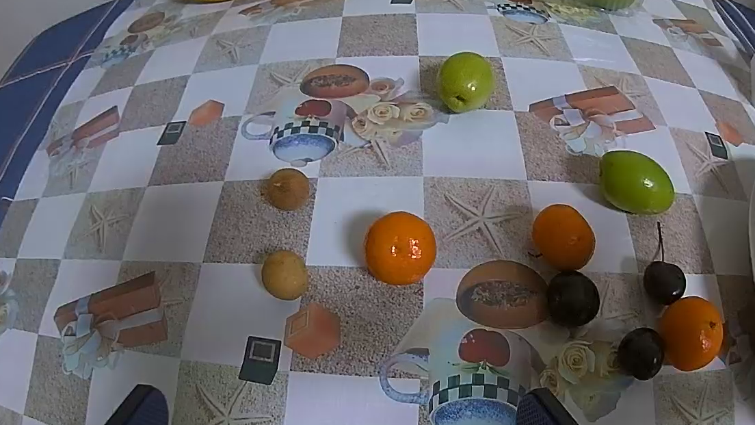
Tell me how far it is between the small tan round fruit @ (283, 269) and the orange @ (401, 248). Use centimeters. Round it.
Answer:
6 centimeters
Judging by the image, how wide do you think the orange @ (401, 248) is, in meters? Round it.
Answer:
Probably around 0.04 meters.
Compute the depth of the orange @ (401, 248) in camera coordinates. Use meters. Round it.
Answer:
Its depth is about 0.20 meters.
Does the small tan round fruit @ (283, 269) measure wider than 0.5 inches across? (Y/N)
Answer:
Y
